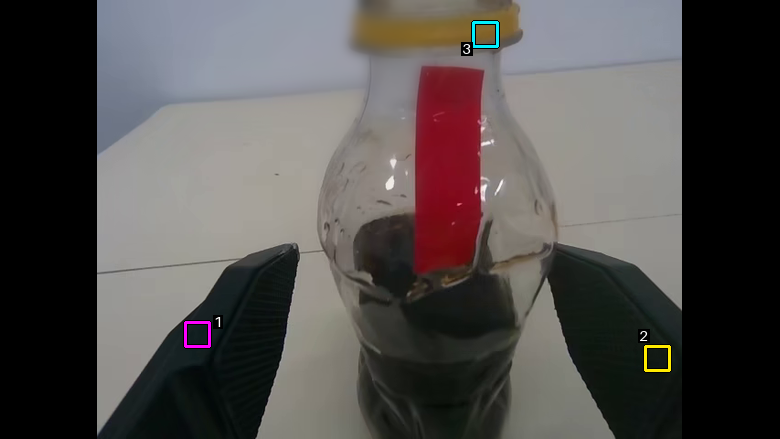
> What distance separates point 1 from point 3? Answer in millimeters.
73 millimeters
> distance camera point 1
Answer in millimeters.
60 millimeters
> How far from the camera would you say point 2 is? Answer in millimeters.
60 millimeters
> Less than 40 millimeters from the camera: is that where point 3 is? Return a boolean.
False
